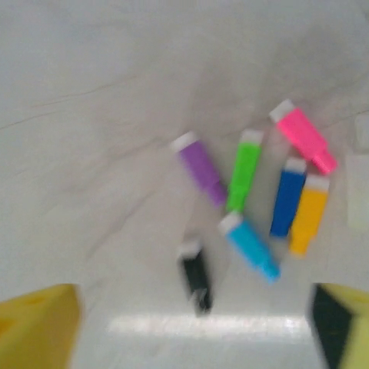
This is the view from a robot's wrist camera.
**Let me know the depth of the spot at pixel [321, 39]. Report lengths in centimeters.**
14.8 centimeters.

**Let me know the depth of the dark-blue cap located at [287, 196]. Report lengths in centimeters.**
15.0 centimeters.

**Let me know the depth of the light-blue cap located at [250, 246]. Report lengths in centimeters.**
15.8 centimeters.

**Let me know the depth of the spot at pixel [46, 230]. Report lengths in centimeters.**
20.0 centimeters.

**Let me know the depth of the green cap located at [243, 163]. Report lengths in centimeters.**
15.3 centimeters.

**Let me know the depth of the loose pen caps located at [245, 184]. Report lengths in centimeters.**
15.5 centimeters.

